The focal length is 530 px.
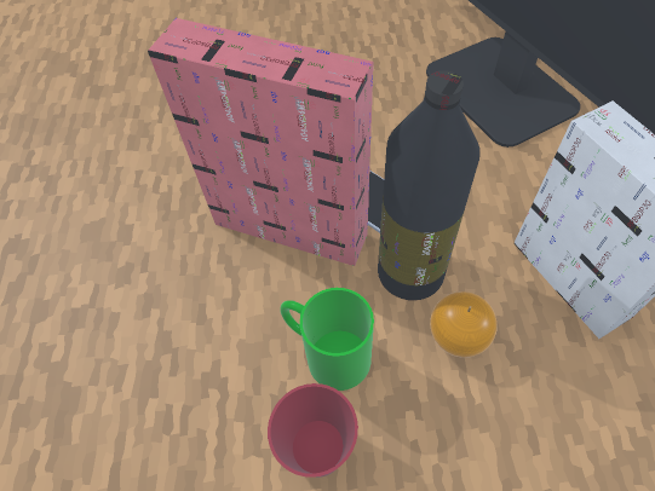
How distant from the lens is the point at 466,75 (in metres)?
0.87

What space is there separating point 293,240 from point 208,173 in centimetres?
13.9

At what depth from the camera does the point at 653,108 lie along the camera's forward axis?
0.62 meters

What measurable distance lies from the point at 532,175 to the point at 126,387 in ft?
2.01

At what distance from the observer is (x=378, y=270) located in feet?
2.24

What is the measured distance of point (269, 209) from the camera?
0.66m

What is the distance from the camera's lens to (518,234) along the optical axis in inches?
26.90

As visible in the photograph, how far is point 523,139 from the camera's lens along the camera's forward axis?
79.4cm

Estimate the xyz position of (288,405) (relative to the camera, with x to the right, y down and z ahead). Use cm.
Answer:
(-3.9, 16.2, 53.6)

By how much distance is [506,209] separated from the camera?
2.413ft

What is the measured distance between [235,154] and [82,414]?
340mm

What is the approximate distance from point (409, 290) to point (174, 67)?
0.36 metres

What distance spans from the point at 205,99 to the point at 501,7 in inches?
19.54

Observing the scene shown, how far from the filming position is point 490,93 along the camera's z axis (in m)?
0.85

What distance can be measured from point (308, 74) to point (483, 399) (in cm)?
40.2

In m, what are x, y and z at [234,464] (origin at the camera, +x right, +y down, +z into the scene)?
(-0.100, 0.235, 0.574)

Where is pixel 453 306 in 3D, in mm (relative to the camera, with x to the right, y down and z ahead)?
(141, 68, 587)

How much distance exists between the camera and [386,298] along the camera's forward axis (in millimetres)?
671
